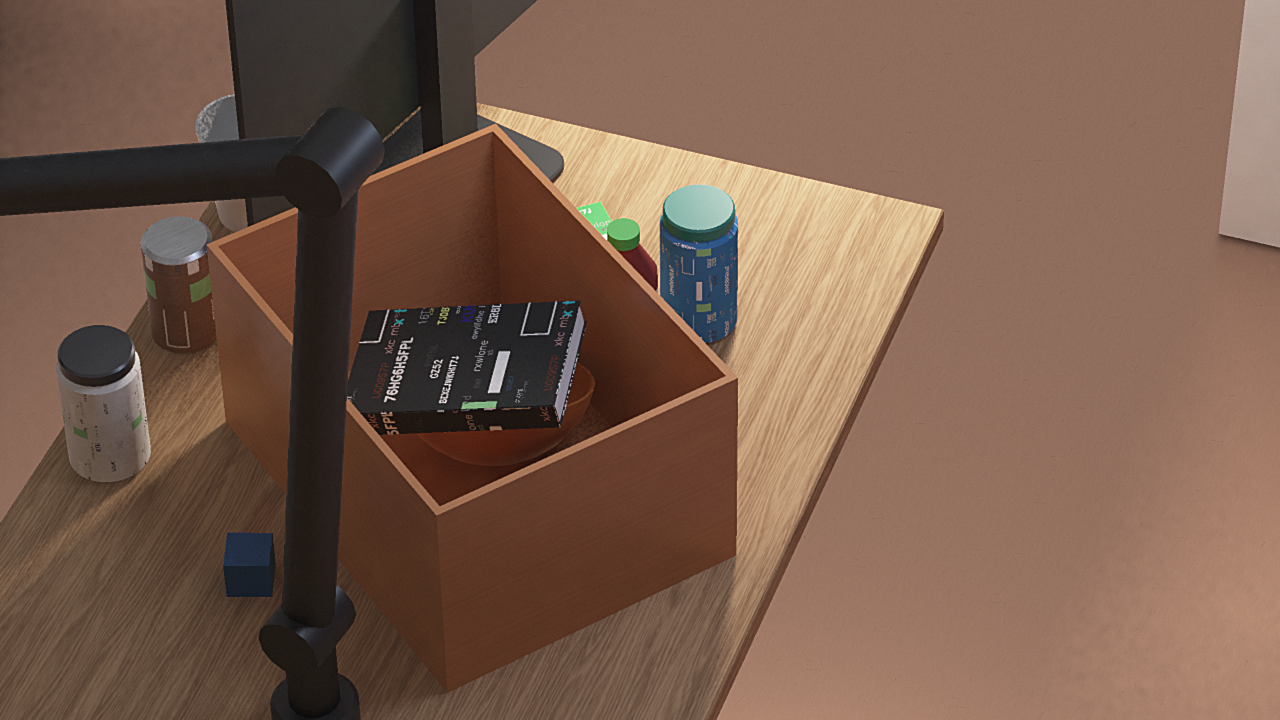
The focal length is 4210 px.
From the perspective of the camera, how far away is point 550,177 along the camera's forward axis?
4.113 m

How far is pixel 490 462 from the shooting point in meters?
3.771

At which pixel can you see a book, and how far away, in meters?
[466, 367], 3.712 meters

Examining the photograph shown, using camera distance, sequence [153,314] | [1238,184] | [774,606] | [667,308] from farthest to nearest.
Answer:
1. [1238,184]
2. [774,606]
3. [153,314]
4. [667,308]

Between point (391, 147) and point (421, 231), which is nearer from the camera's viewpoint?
point (421, 231)

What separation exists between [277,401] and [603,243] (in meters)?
0.321

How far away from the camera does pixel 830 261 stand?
13.238 ft

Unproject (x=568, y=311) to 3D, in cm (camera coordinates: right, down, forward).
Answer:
(-6.4, -4.3, 373.9)

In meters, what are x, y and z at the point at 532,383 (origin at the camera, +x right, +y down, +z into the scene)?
(-0.094, 0.021, 3.677)

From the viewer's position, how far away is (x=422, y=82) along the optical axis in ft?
13.050

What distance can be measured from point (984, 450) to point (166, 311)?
1.389m

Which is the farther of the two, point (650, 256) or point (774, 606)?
point (774, 606)

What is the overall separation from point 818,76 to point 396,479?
206.4 cm

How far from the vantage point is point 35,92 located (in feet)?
18.018

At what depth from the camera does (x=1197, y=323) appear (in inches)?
202.88

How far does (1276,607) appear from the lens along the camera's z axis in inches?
189.37

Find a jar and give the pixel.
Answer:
(700,259)

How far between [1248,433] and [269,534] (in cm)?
166.7

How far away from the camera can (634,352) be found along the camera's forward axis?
3757 millimetres
